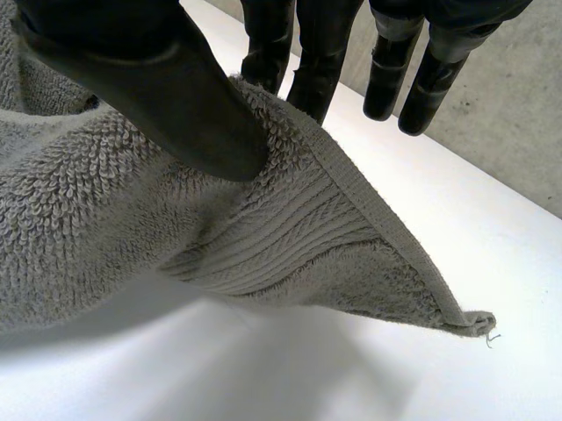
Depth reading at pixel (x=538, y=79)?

I'd estimate 19.9 in.

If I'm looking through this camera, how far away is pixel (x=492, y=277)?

I'd say 16.1 in.

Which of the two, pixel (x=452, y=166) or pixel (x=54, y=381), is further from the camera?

I'd go with pixel (x=452, y=166).

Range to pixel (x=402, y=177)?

It's roughly 19.4 in from the lens.

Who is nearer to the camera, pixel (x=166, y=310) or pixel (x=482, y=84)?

Closer: pixel (x=166, y=310)

